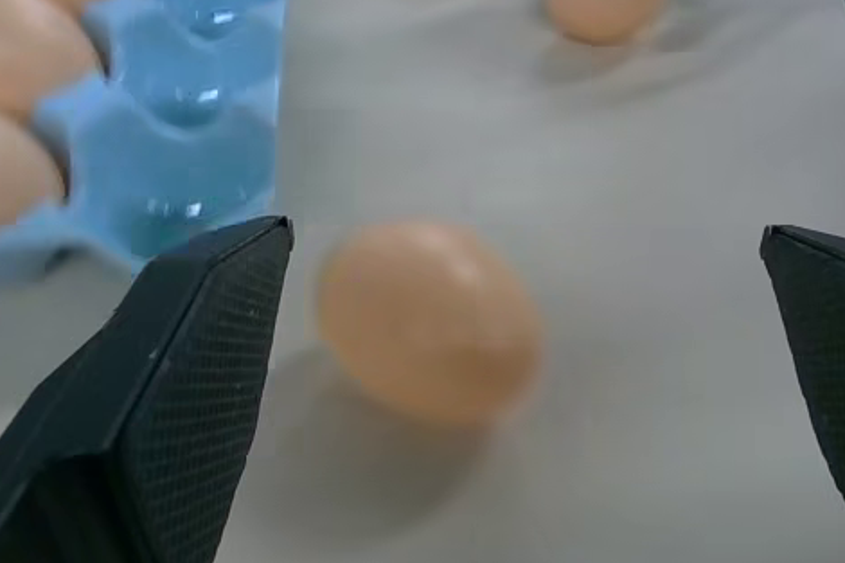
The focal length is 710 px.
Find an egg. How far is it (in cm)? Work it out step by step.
Pixel: (426, 317)
Endpoints: (358, 230), (502, 412)
Span in the image = sqrt((502 - 358)**2 + (412 - 230)**2) = 232 px
Actual span ~ 4.7 cm
Depth = focal length * actual span / span in the image = 710 * 4.7 / 232 = 14.4 cm
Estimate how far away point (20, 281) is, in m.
0.171
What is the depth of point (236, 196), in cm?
18.2
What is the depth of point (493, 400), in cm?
13.6
